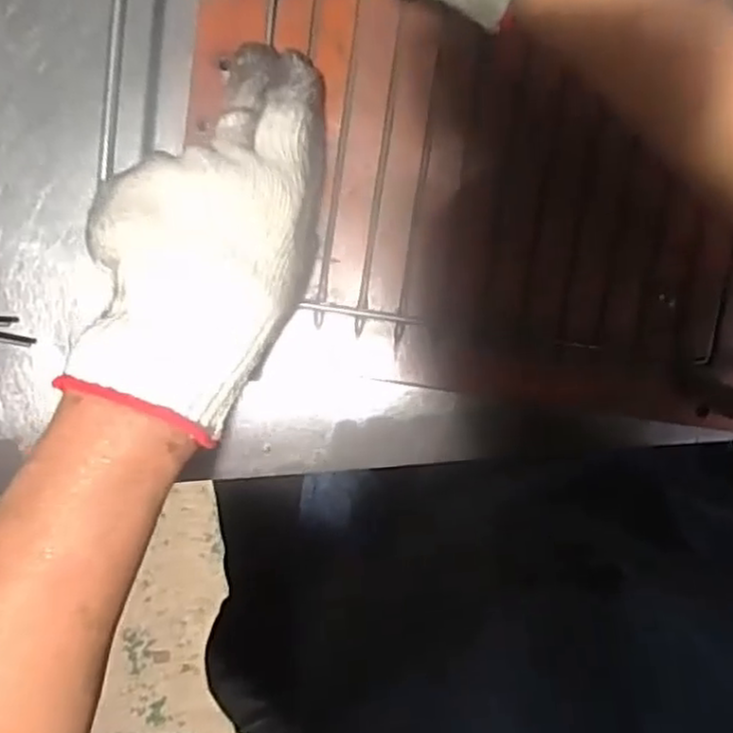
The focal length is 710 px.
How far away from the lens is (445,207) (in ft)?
1.132

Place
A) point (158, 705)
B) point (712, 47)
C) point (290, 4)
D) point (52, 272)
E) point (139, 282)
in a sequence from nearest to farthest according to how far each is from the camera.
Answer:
point (712, 47) < point (139, 282) < point (290, 4) < point (52, 272) < point (158, 705)

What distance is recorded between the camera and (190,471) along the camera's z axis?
0.383 m

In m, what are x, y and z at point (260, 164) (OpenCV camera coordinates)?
(-0.040, -0.081, 0.285)

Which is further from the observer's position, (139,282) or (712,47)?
(139,282)

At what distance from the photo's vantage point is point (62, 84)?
13.92 inches

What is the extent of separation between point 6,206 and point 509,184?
24.6 centimetres

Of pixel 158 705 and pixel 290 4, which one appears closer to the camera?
pixel 290 4

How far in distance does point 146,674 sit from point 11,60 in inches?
41.03

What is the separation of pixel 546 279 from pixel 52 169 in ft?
0.814

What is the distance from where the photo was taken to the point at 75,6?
347mm

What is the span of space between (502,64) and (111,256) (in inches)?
7.70

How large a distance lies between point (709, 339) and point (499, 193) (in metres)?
0.133

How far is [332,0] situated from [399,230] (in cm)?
11.0

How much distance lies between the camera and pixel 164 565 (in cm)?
116.6

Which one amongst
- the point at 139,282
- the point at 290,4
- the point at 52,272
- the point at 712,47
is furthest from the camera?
the point at 52,272

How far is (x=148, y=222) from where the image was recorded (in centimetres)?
28.2

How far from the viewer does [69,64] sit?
13.86 inches

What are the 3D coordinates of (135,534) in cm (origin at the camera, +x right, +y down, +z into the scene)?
(-8.3, 6.1, 27.3)

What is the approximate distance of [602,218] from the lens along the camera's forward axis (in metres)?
0.340

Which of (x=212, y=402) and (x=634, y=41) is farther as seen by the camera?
(x=212, y=402)

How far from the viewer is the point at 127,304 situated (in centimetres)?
29.1

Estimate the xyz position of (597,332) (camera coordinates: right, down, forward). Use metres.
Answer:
(0.119, -0.018, 0.351)
